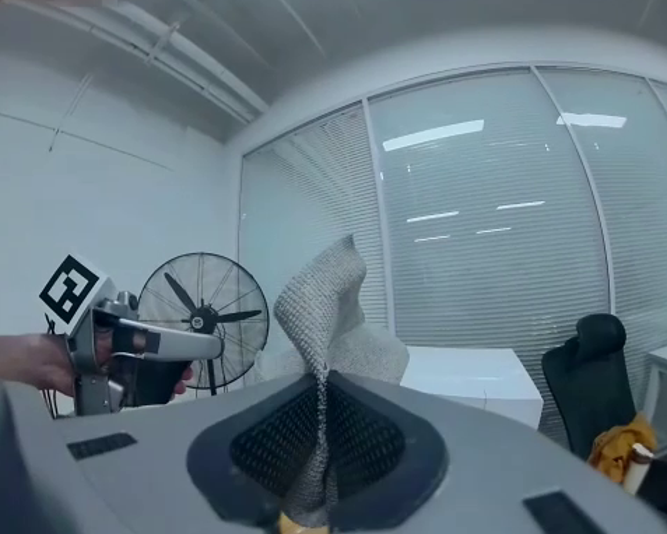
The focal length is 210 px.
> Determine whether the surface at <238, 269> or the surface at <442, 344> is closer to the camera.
surface at <442, 344>
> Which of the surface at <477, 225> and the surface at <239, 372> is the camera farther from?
surface at <239, 372>
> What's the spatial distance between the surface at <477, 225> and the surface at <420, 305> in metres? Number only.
0.453
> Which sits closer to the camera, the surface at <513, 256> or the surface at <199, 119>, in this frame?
surface at <513, 256>
